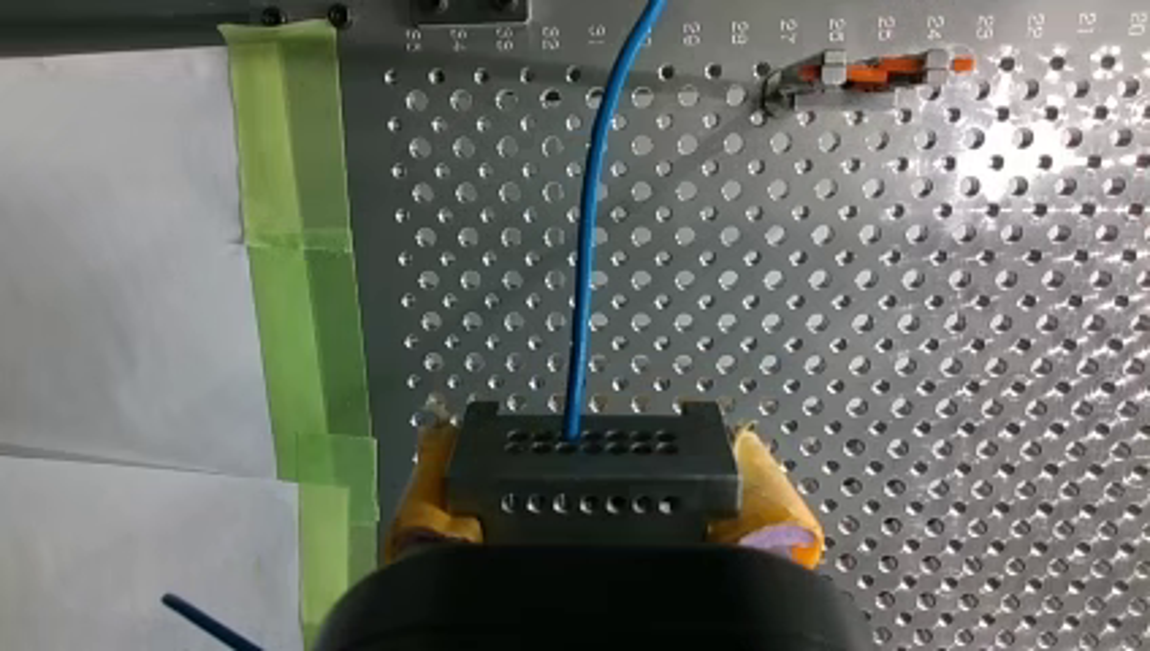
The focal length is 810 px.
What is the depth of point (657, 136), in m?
0.358
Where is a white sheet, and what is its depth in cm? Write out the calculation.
Position in the image: (128, 343)
Edges: (136, 52), (136, 462)
Apparent span = 462 - 52 = 410 px
True span ~ 20.0 cm
Depth = focal length * true span / apparent span = 810 * 20.0 / 410 = 39.5 cm
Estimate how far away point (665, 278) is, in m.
0.374
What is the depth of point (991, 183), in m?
0.352
